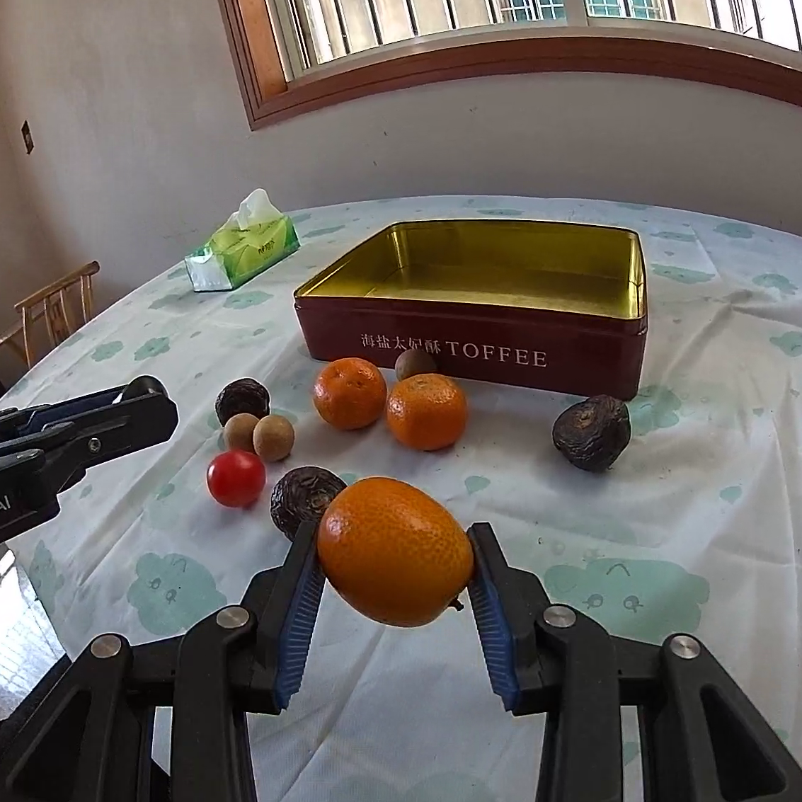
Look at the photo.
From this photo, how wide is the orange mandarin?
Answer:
Around 4 cm.
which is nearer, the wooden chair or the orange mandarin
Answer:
The orange mandarin.
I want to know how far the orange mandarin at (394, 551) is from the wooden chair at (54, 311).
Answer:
Around 154 cm.
